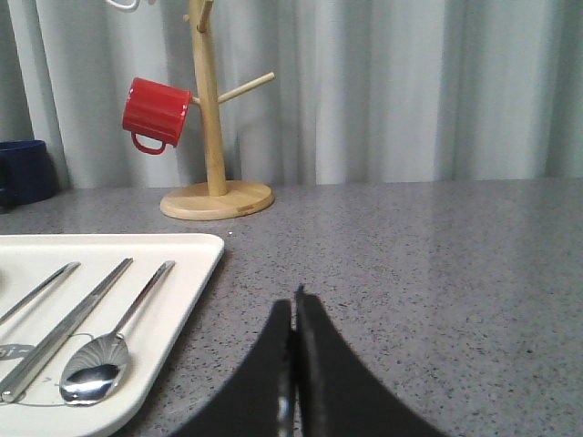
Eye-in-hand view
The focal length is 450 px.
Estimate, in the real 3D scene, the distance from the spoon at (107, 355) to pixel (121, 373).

1.6 cm

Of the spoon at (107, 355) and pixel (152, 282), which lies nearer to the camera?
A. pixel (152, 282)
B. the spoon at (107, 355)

B.

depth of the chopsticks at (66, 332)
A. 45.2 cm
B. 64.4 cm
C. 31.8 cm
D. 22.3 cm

C.

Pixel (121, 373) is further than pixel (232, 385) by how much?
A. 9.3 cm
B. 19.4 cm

B.

